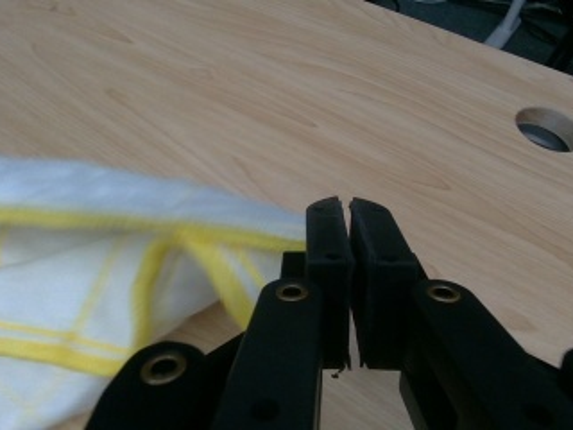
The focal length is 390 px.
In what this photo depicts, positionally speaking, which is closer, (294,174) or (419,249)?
(419,249)

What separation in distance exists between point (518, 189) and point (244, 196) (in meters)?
0.173

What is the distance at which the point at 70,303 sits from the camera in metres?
0.181

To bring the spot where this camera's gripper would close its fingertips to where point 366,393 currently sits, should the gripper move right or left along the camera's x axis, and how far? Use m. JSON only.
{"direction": "right", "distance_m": 0.020}

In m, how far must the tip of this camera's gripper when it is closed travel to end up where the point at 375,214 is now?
0.017

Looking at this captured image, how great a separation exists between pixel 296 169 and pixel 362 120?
0.224 ft

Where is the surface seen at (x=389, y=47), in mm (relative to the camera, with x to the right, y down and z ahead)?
(91, -147, 336)

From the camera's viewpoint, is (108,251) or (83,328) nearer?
(83,328)

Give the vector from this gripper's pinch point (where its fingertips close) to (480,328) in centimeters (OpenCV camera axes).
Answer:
(1.7, 1.2, -5.1)

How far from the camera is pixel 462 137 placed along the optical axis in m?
0.269

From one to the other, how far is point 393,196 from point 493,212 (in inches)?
2.41

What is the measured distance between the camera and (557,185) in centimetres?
24.4

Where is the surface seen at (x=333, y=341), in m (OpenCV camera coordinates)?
(0.010, 0.026, 0.079)

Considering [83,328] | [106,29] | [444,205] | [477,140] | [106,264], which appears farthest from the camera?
[106,29]

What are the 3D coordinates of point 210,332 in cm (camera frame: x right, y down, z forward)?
(-3.5, 5.4, 18.2)

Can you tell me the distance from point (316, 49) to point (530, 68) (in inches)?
7.35

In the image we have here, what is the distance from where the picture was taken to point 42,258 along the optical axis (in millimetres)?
196

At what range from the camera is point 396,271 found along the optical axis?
0.248 feet

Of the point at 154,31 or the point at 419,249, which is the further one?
the point at 154,31

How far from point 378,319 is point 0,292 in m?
0.183

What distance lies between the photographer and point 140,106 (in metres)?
0.278

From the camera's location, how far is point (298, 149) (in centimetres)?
25.6

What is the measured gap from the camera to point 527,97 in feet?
0.983

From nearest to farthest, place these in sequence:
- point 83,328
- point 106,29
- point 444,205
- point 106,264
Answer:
point 83,328 → point 106,264 → point 444,205 → point 106,29

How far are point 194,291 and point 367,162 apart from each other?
0.137 metres

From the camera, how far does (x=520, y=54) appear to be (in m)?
1.458

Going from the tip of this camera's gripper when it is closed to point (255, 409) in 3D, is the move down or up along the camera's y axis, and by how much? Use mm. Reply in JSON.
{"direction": "down", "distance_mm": 18}
